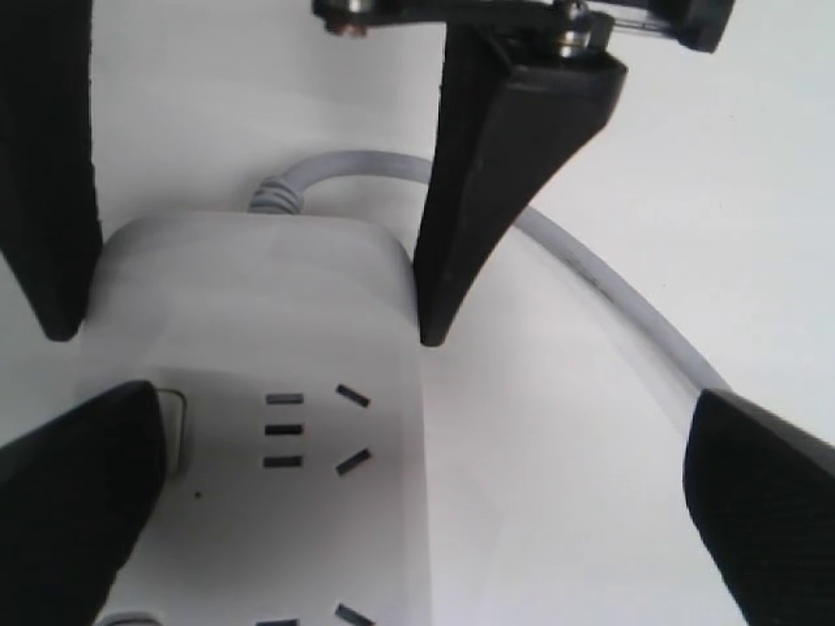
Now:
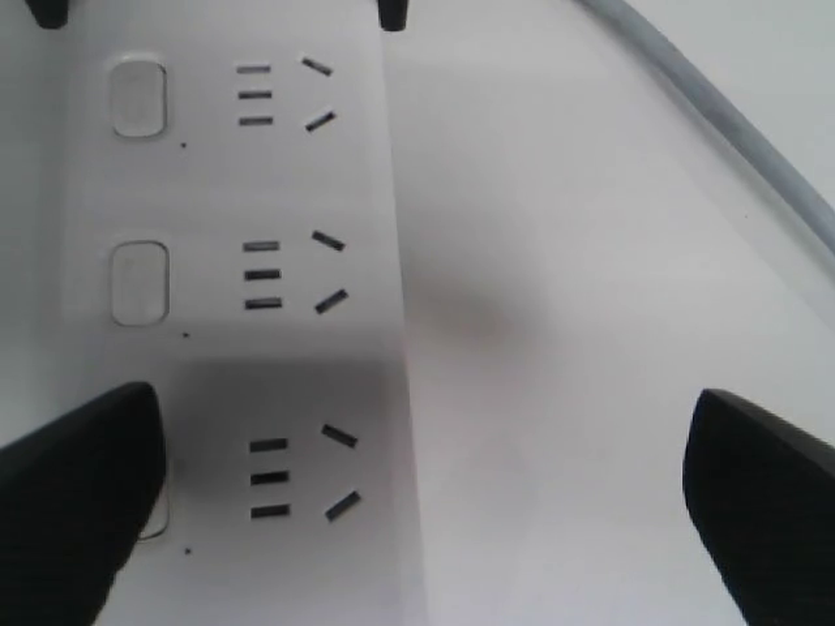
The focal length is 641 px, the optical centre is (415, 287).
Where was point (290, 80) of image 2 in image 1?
[322, 412]
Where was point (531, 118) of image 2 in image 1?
[560, 420]
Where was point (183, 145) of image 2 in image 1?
[196, 494]
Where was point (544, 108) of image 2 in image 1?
[573, 411]
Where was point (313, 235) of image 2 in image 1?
[338, 611]
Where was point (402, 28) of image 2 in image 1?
[440, 345]
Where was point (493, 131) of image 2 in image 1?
[522, 434]
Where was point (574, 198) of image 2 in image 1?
[607, 516]
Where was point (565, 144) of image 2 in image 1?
[596, 451]
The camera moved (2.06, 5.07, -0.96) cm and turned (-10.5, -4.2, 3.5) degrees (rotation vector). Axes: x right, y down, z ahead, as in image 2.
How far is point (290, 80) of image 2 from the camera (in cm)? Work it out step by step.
Same point in image 1: (322, 412)
Lens distortion: small
Without the rotation = (322, 412) rotated by (10.5, 4.2, -3.5) degrees = (375, 296)
Shift in y = 296 - 80 = 216 px
Pixels from centre = 296 - 287 = 9 px
Depth = (focal length * move down - pixels from centre * move ahead) / shift = (641 * 5.07 - 9 * (-0.96)) / 216 = (3249.87 - (-8.64)) / 216 = 3258.51 / 216 = 15.1 cm
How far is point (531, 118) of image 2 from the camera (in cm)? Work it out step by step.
Same point in image 1: (560, 420)
Lens distortion: small
Without the rotation = (560, 420) rotated by (10.5, 4.2, -3.5) degrees = (611, 292)
Shift in y = 292 - 118 = 174 px
Pixels from centre = 292 - 287 = 5 px
Depth = (focal length * move down - pixels from centre * move ahead) / shift = (641 * 5.07 - 5 * (-0.96)) / 174 = (3249.87 - (-4.8)) / 174 = 3254.67 / 174 = 18.7 cm
